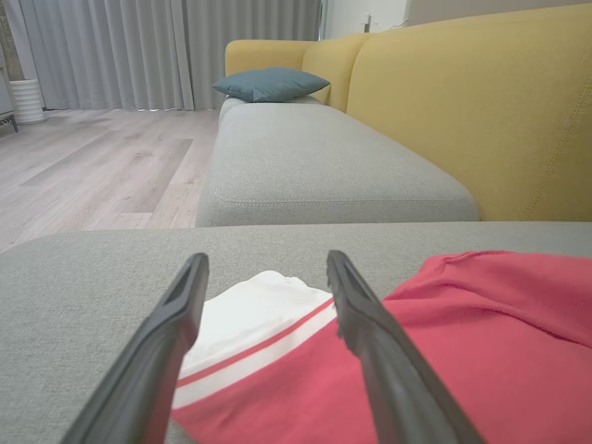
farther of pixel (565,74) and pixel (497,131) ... Pixel (497,131).
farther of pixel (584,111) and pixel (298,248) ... Pixel (584,111).
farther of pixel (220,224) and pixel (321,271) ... Pixel (220,224).
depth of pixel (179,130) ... 245.2 cm.
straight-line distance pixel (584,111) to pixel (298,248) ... 53.0 cm.
